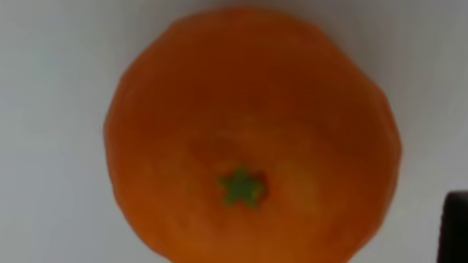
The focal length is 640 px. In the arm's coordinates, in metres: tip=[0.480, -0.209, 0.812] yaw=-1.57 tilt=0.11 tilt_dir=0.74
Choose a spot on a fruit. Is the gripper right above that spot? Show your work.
Fruit: at (253, 143)
Where the gripper would land: (195, 177)
Offset right in the picture ≈ 0.012 m
Offset up in the picture ≈ 0.008 m
Picture right, in the arm's axes = (cos(yaw), sin(yaw)) = (cos(-1.57), sin(-1.57)) = (0.001, -1.000)
Picture up, in the arm's axes = (-sin(yaw), cos(yaw)) = (1.000, 0.001)
Move = offset right * picture right + offset up * picture up = 0.012 * (0.001, -1.000) + 0.008 * (1.000, 0.001) = (0.008, -0.012) m
Target = tip + move = (0.480, -0.209) + (0.008, -0.012) = (0.488, -0.221) m
Distance to move = sqrt(0.008^2 + (-0.012)^2) = 0.014 m
Lined up (within 0.02 m)? 0.014 < 0.02, so yes
